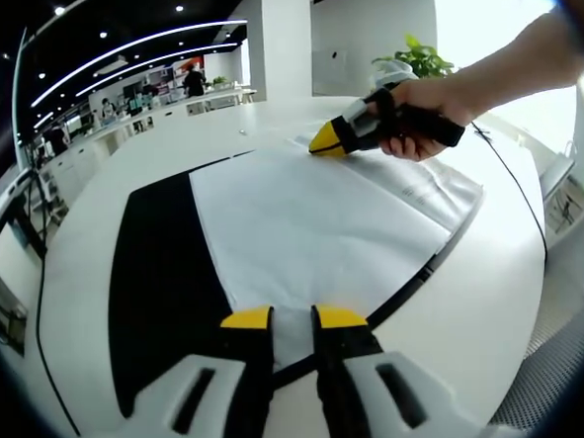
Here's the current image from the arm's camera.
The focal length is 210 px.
Distance of the spot at x=426, y=64 from the lens? Say it as you would aloud.
Answer: fifty-one centimetres
Distance of the blank page at x=299, y=223 from the lens? Say it as you would aloud.
Answer: eighteen centimetres
Distance of the spot at x=331, y=251 from the lens? Say it as you would aloud.
Answer: sixteen centimetres
